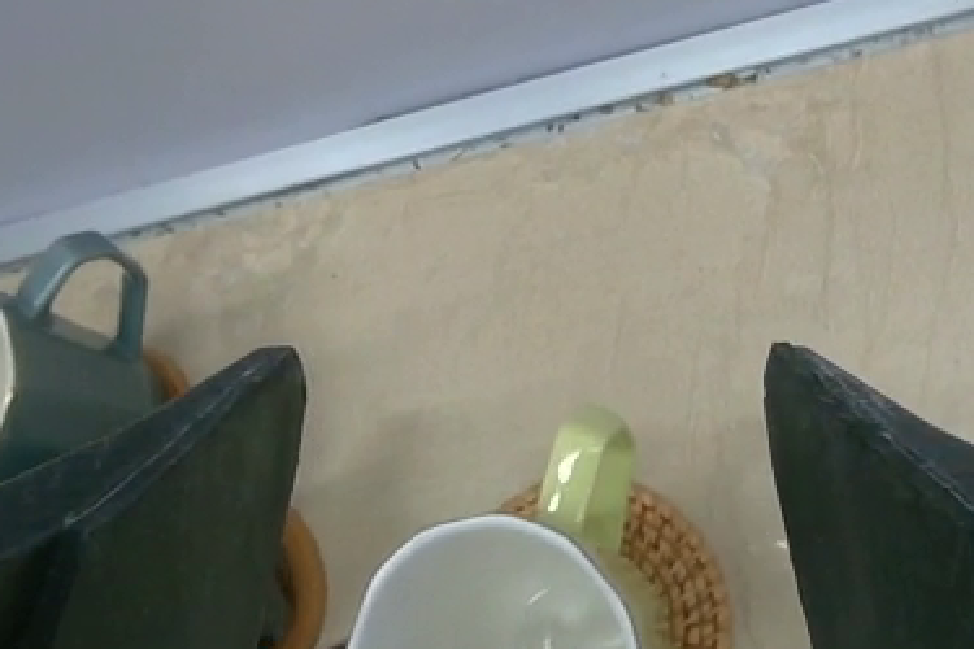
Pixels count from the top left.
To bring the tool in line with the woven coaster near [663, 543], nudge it right.
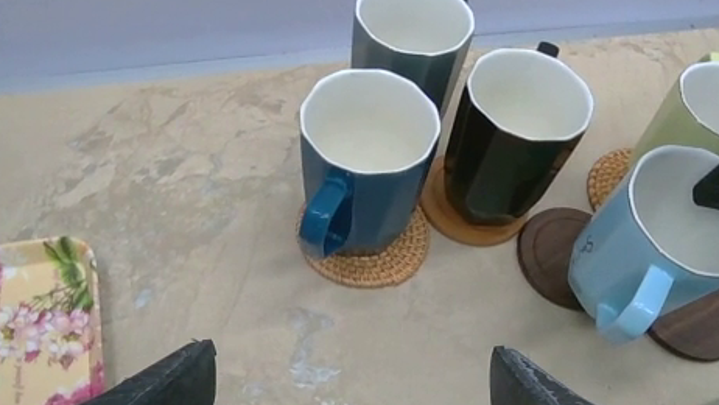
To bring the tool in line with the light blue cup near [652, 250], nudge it right.
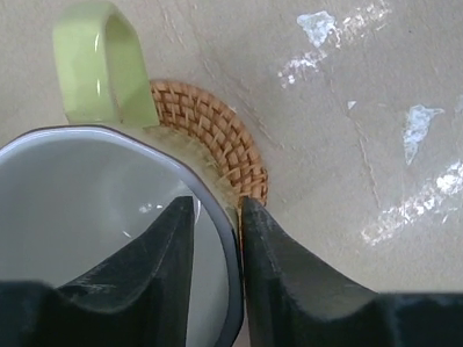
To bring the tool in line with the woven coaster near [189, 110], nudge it left.
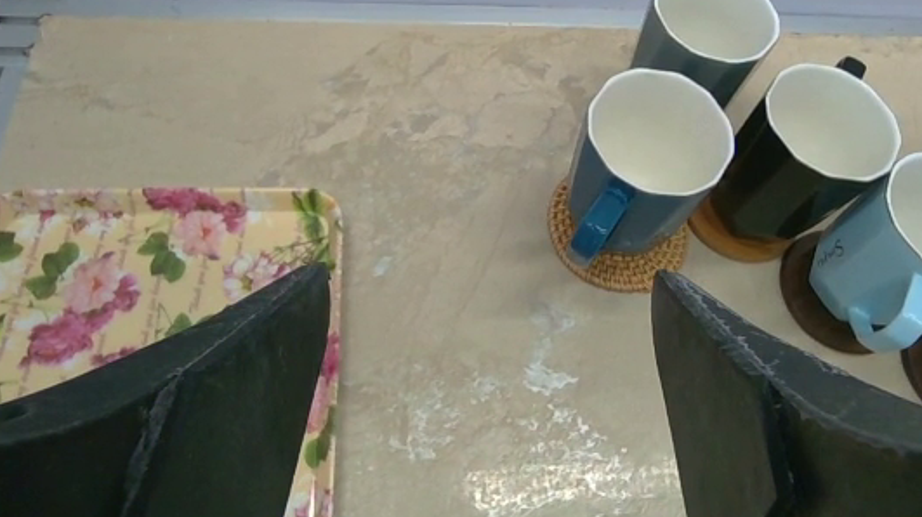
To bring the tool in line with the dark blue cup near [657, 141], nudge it right.
